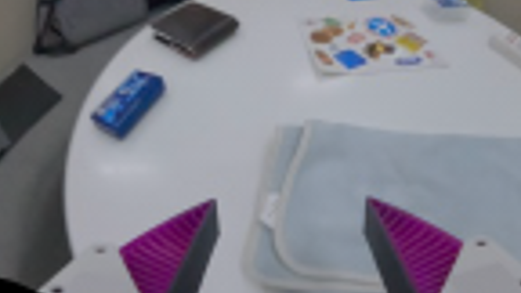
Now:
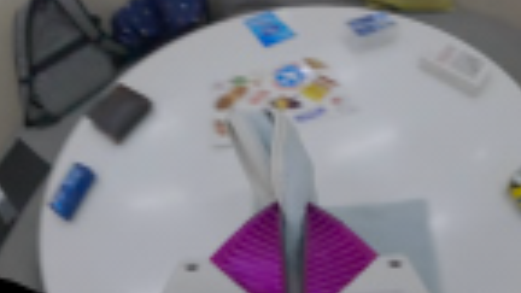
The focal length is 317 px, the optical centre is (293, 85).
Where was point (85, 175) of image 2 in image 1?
[151, 84]
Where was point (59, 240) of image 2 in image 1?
[100, 161]
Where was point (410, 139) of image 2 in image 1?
[495, 97]
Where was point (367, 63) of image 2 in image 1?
[447, 31]
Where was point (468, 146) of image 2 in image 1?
out of view
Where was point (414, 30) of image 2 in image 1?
[478, 17]
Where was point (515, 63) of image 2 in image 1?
out of view
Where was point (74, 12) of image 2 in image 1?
out of view
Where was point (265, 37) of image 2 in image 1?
out of view
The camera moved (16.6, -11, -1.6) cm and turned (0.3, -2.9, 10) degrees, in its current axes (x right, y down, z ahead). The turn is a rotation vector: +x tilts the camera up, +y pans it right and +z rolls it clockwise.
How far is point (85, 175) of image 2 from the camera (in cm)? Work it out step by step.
Same point in image 1: (151, 84)
Lens distortion: too large to triangulate
Depth ≈ 39.5 cm
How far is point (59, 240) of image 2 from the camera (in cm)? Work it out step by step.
Same point in image 1: (100, 161)
Lens distortion: too large to triangulate
Depth ≈ 32.6 cm
